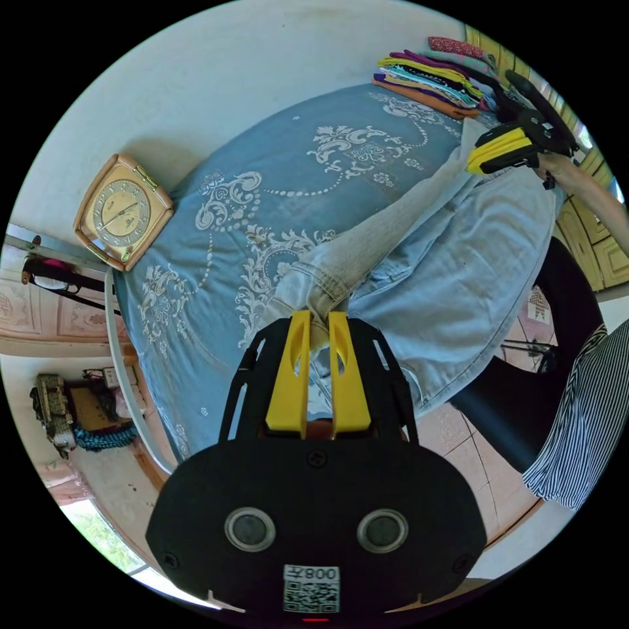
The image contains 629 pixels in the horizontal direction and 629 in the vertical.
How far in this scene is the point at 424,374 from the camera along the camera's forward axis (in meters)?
0.34

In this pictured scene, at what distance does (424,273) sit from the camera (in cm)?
35.3

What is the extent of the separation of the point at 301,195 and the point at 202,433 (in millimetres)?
795

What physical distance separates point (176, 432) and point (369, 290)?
80.3cm

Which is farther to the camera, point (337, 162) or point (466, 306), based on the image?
point (337, 162)

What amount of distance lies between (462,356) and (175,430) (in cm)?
92.7

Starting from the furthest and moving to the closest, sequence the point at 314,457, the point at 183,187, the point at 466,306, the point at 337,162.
the point at 183,187, the point at 337,162, the point at 466,306, the point at 314,457

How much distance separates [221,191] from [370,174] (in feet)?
1.65

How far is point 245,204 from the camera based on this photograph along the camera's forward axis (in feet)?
1.60

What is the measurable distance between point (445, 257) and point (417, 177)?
0.856 feet

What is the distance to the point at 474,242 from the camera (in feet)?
1.11

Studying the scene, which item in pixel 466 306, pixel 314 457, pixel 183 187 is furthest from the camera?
pixel 183 187

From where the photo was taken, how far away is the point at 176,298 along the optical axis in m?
0.52

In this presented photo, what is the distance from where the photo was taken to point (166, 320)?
521 mm

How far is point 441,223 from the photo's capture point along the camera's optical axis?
33.5cm

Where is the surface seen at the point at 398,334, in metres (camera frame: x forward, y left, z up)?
(0.353, -0.164, -0.027)

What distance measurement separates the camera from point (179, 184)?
0.57m

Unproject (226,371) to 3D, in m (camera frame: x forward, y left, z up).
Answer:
(0.459, 0.248, -0.137)

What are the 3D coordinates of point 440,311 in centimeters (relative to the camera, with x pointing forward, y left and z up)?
(34.6, -26.7, 2.0)

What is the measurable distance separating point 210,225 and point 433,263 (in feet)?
2.16

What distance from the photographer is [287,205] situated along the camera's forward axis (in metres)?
0.46

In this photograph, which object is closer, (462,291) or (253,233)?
(462,291)

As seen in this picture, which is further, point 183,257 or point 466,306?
point 183,257
